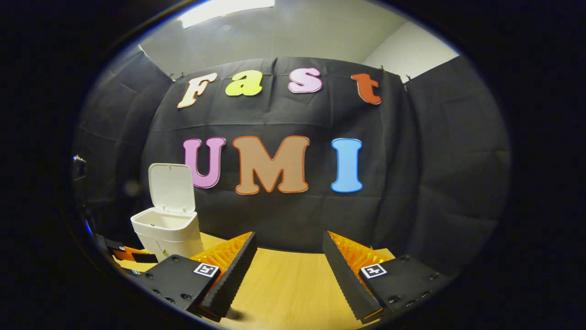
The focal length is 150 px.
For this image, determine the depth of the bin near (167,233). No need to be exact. about 25 centimetres
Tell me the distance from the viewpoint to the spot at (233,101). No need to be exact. about 72 centimetres
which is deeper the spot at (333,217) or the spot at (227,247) the spot at (333,217)
